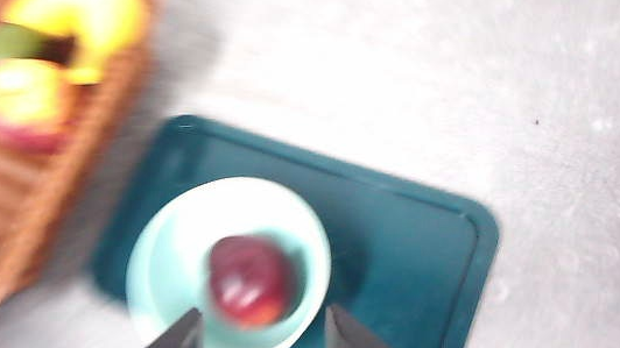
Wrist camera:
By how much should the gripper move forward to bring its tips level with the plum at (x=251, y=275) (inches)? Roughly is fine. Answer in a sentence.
The fingertips would draw level with the plum at (x=251, y=275) after a forward move of 7 in.
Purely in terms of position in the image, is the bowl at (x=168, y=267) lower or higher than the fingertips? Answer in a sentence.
The bowl at (x=168, y=267) is higher in the image.
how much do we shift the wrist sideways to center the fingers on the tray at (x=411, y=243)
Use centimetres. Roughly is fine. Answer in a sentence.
The lateral move that lines the hand up with the tray at (x=411, y=243) is 10 cm right.
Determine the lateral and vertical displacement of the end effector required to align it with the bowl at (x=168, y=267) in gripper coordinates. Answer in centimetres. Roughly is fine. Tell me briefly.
You'd move 6 cm left and 9 cm down.
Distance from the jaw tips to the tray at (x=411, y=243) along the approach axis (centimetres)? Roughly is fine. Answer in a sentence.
Along the tool axis, the tray at (x=411, y=243) sits beyond the tool tip by 22 cm.
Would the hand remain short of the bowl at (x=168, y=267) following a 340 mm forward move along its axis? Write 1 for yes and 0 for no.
0
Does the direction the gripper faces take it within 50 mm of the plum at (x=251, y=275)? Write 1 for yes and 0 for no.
0
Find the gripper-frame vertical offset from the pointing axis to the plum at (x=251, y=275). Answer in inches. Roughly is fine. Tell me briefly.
It's 3 in down in the gripper's frame.
